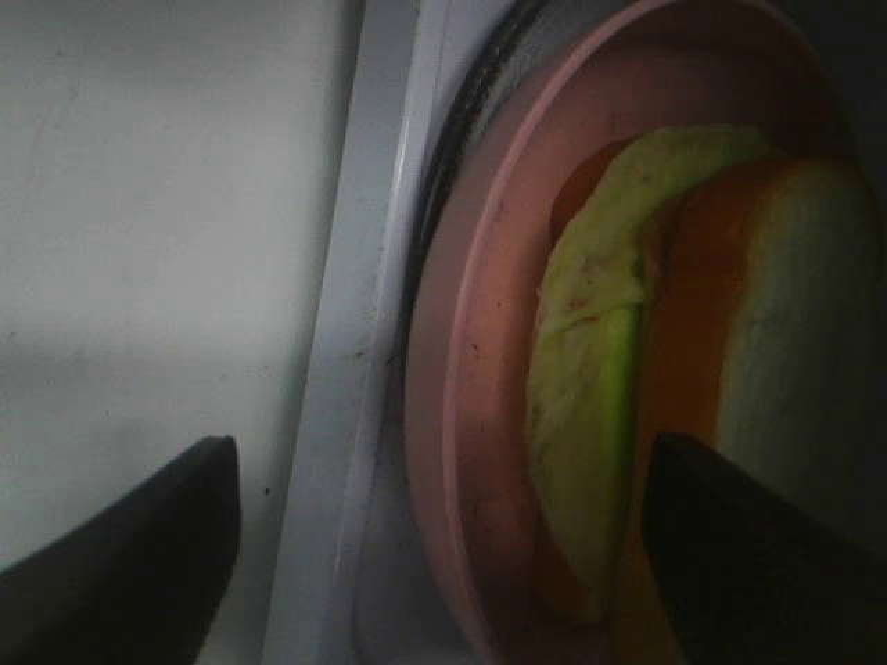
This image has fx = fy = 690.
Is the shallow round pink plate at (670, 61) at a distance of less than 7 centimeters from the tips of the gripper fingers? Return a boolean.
False

